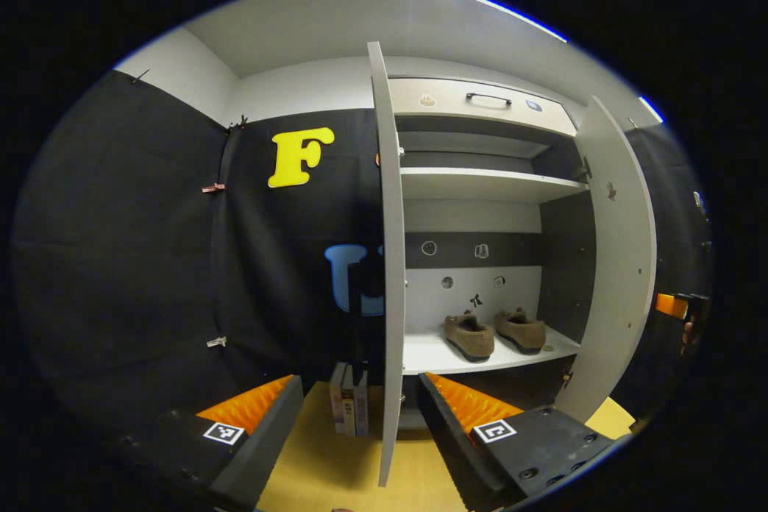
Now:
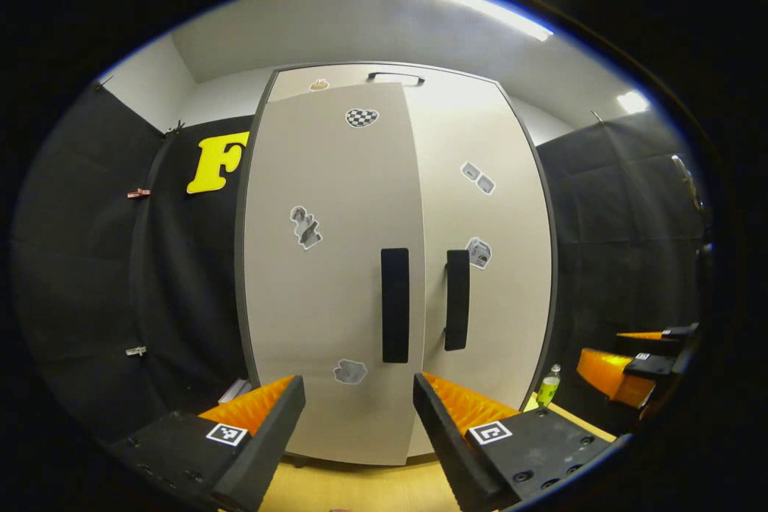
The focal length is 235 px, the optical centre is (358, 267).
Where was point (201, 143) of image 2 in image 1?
[275, 138]
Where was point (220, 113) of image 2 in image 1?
[287, 110]
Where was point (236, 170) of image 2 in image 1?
[320, 165]
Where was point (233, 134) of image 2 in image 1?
[308, 130]
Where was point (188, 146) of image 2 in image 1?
[260, 141]
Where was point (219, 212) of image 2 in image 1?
[308, 206]
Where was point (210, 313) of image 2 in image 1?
[299, 302]
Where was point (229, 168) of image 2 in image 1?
[311, 163]
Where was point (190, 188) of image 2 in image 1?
[271, 183]
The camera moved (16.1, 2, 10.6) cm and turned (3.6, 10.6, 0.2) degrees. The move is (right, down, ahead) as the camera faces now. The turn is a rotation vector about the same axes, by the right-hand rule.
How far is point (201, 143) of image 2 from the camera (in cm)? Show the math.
Same point in image 1: (275, 138)
Lens distortion: too large to triangulate
Depth ~ 75.8 cm
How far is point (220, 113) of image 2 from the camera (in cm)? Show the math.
Same point in image 1: (287, 110)
Lens distortion: too large to triangulate
Depth ~ 78.2 cm
